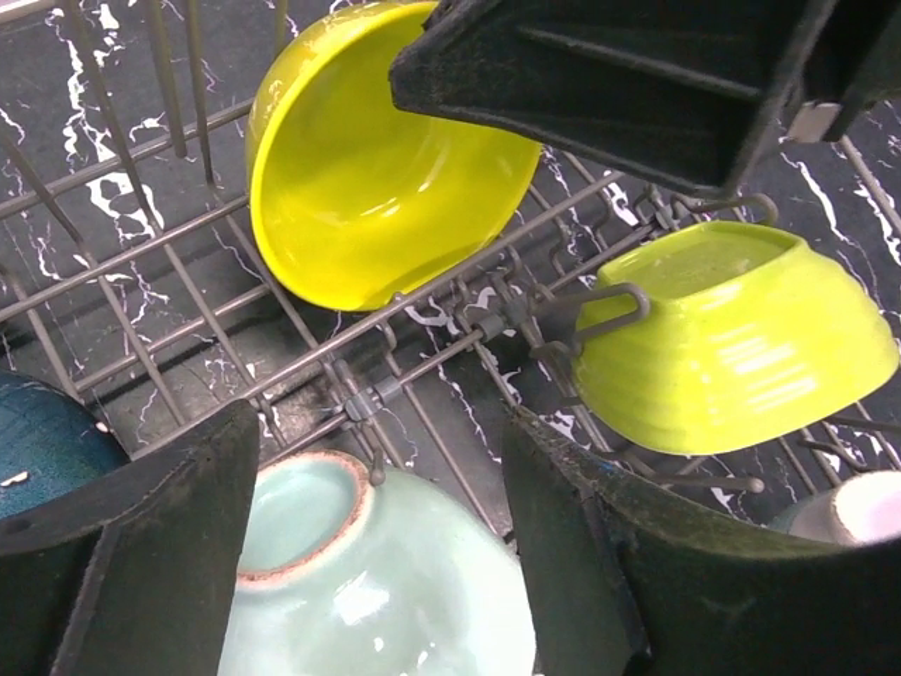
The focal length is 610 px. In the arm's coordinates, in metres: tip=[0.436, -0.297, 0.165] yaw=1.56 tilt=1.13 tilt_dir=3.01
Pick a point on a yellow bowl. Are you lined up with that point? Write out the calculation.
Yellow bowl: pixel (760, 345)
Spot straight below the gripper: (307, 450)
Error right in the picture ≈ 0.129 m
Error up in the picture ≈ 0.027 m
Picture right, in the arm's axes = (cos(yaw), sin(yaw)) = (cos(1.56), sin(1.56)) = (0.011, 1.000)
Picture up, in the arm's axes = (-sin(yaw), cos(yaw)) = (-1.000, 0.011)
Move = error right * picture right + error up * picture up = 0.129 * (0.011, 1.000) + 0.027 * (-1.000, 0.011) = (-0.026, 0.129) m
Target = tip + move = (0.436, -0.297) + (-0.026, 0.129) = (0.410, -0.168) m
Distance to move = sqrt((-0.026)^2 + 0.129^2) = 0.132 m
Lined up (within 0.02 m)? 0.132 >= 0.02, so no
